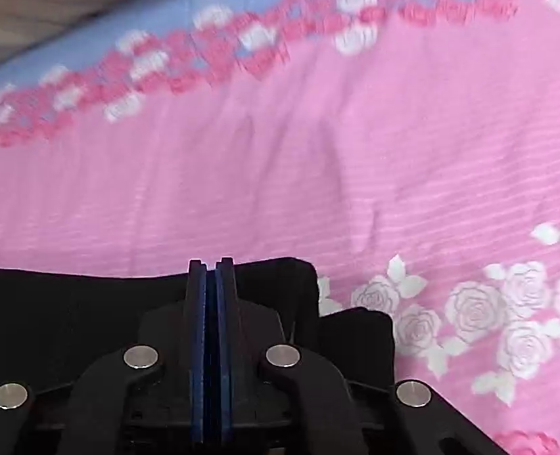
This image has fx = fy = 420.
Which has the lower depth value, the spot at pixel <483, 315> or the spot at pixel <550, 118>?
The spot at pixel <483, 315> is closer to the camera.
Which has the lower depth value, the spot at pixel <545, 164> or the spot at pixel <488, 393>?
The spot at pixel <488, 393> is closer to the camera.
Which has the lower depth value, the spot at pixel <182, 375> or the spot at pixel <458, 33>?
The spot at pixel <182, 375> is closer to the camera.
